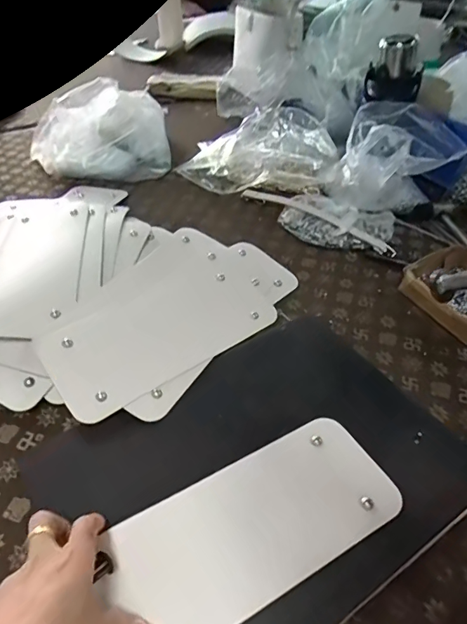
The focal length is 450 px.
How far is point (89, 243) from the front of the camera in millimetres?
645

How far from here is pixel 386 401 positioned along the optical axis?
49.8 cm

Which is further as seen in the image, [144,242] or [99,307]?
[144,242]

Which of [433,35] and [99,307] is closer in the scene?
[99,307]

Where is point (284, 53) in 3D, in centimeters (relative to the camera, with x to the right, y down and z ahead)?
(11.6, -58.8, 102.9)

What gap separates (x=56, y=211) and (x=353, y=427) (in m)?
0.541

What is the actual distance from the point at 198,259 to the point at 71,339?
222mm

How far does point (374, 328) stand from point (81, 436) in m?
0.389

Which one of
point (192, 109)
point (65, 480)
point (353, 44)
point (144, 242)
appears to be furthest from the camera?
point (192, 109)

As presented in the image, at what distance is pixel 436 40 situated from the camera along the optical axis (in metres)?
0.971

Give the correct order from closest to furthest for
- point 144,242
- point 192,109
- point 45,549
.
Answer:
point 45,549
point 144,242
point 192,109

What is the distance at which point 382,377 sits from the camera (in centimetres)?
53.6

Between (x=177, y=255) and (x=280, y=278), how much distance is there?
155mm

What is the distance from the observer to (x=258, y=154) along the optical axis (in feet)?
2.648

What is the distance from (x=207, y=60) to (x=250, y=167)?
2.386 feet

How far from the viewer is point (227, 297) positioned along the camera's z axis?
0.625 meters

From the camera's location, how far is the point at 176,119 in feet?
3.550

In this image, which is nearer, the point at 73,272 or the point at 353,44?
the point at 73,272

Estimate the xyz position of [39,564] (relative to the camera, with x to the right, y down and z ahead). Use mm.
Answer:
(-140, 182, 327)

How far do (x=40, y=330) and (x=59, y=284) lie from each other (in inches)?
2.75

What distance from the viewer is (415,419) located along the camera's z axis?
50.2 cm

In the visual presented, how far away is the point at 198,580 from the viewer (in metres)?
0.393

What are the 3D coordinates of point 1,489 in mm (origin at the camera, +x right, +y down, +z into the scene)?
(-231, 177, 451)
